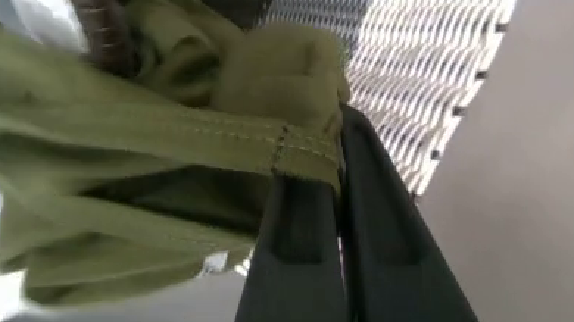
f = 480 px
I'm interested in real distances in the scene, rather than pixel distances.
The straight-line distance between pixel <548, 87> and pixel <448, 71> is 57.6 centimetres.
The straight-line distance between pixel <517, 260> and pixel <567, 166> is 16.9 centimetres.
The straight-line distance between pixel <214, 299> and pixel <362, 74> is 54.2 centimetres.
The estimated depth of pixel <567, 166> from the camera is 75.2 centimetres.
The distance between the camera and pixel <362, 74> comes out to 39.8 centimetres.
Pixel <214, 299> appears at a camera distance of 80.7 centimetres.
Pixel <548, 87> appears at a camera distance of 80.5 centimetres.
